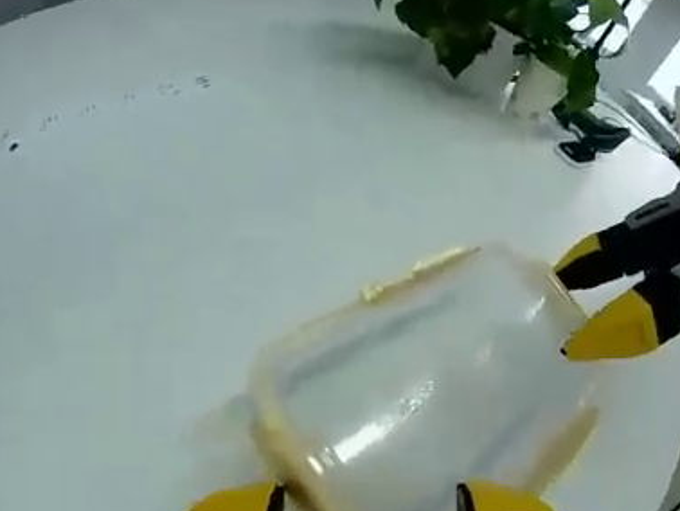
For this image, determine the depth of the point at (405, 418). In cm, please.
20.0 centimeters
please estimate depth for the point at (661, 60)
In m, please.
2.588 meters
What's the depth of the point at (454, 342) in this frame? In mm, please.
240 millimeters
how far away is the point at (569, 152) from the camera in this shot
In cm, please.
50.4 centimeters
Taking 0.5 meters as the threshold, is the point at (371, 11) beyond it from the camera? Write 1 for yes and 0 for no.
1
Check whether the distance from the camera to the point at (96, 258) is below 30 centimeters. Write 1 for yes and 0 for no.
1
